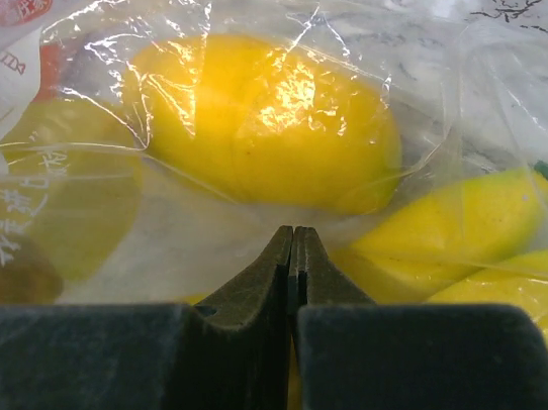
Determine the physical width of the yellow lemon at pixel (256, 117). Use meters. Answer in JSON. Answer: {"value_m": 0.059}
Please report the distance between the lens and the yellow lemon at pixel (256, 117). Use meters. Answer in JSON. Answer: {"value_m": 0.139}
